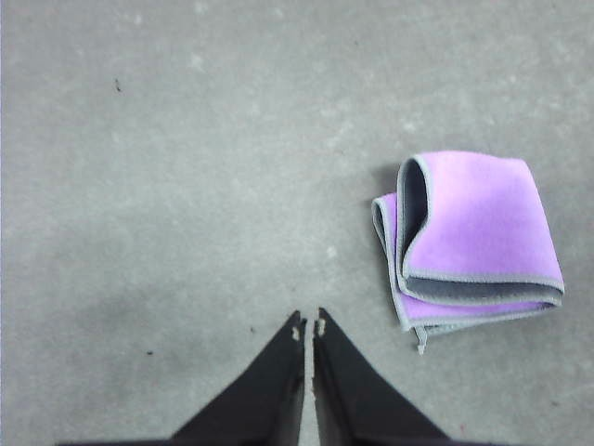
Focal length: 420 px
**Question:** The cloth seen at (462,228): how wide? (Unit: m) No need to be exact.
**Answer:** Probably around 0.13 m.

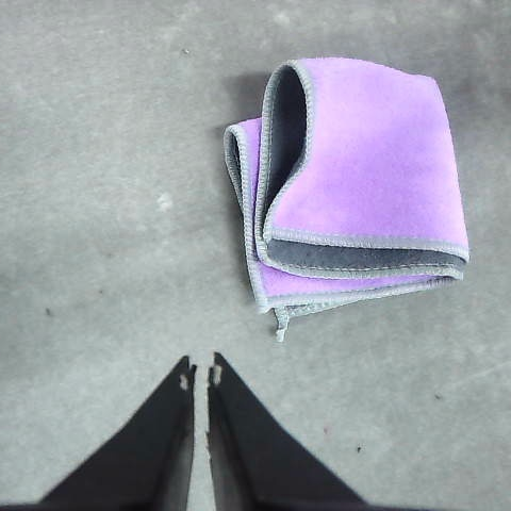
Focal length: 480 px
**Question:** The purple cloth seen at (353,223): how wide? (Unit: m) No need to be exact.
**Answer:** Probably around 0.13 m.

